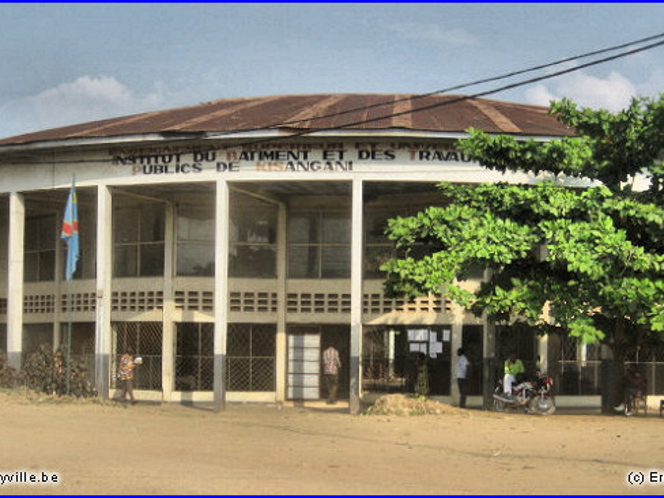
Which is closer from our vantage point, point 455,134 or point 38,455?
point 38,455

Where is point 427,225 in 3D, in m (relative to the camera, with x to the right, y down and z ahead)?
(1.79, -0.44, 20.20)

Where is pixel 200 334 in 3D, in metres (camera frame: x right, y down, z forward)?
(-3.29, 2.13, 27.19)

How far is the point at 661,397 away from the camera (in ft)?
88.2

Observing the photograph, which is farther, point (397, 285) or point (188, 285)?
point (188, 285)

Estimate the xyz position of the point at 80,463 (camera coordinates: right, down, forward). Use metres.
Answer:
(-3.23, 2.76, 13.97)

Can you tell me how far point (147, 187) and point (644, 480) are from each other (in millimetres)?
15619

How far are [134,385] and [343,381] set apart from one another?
213 inches

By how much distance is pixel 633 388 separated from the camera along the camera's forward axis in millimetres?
23578

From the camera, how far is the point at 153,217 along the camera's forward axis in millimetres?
27828

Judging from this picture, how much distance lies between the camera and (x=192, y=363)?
27.2 metres

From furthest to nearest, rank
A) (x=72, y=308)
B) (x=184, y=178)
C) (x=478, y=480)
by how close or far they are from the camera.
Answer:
(x=72, y=308) → (x=184, y=178) → (x=478, y=480)

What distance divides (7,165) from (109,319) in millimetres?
4722

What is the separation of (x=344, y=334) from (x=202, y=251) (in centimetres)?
417

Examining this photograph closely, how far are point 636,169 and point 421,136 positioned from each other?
4.73 meters

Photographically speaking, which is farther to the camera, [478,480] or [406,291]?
[406,291]

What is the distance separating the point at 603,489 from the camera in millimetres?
12234

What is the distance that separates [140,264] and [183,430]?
9.43m

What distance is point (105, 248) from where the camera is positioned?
25031mm

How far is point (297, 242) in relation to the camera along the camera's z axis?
27.6 metres

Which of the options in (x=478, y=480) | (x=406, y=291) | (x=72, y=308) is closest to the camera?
(x=478, y=480)

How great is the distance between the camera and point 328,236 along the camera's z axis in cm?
2744

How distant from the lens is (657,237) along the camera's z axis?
19.4m
